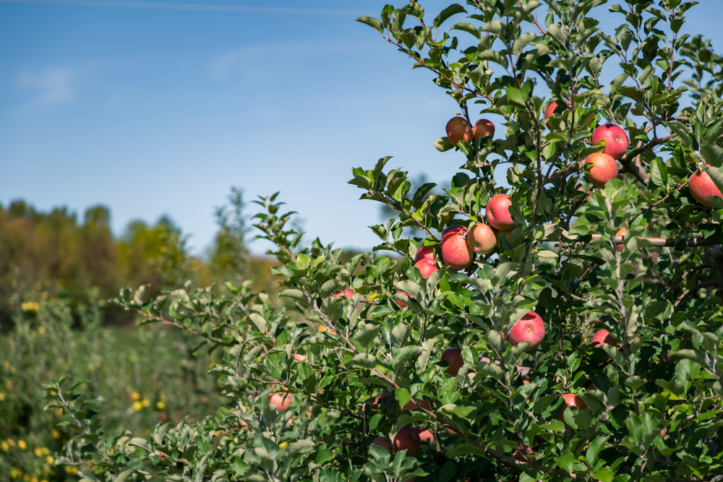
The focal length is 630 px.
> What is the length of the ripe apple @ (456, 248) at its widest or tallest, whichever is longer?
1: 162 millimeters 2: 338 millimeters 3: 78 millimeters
3: 78 millimeters
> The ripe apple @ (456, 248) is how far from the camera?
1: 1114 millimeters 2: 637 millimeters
1: 1114 millimeters
